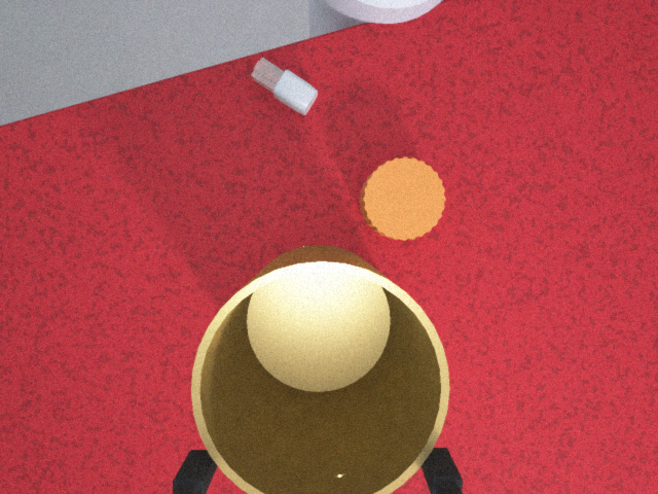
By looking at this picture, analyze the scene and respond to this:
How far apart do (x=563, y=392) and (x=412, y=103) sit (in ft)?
0.647

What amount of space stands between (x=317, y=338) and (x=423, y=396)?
9.0 cm

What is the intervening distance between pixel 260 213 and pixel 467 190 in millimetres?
122

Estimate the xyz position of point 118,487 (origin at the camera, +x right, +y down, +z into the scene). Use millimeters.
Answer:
(-126, 144, 249)

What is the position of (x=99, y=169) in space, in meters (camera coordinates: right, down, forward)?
(-0.131, -0.044, 0.237)

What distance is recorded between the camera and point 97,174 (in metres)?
0.237

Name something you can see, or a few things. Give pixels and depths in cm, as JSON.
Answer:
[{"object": "mug", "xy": [320, 379], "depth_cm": 24.5}, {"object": "cap", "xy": [402, 199], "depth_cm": 22.2}, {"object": "plug", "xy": [285, 85], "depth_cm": 22.4}]

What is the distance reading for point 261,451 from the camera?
0.168 meters

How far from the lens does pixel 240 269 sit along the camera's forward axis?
243 millimetres

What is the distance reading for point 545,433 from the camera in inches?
10.06

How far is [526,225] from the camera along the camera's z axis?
24.7cm

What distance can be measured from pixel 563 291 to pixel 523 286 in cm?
2.5

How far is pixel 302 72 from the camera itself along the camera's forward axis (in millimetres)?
237

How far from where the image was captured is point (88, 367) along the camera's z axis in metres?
0.244

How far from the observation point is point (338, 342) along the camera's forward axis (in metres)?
0.244
